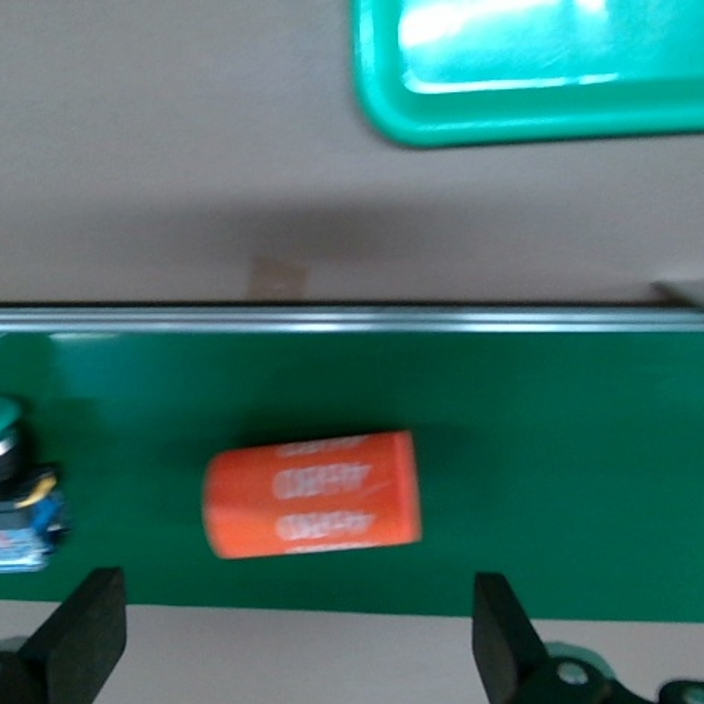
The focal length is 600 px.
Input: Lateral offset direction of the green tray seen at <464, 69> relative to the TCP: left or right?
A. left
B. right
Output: B
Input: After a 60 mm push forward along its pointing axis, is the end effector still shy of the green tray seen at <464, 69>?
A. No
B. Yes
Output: B
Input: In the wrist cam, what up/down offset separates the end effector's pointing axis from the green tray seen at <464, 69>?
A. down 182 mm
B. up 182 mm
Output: B
